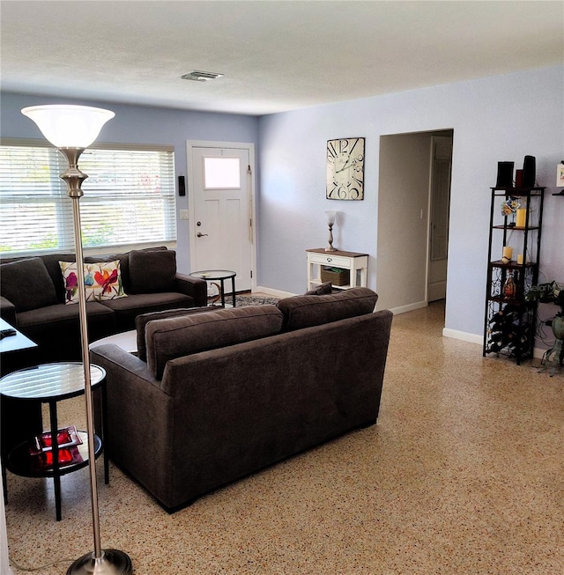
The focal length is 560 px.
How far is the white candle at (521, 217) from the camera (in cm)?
451.6
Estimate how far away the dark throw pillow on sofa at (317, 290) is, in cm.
336.1
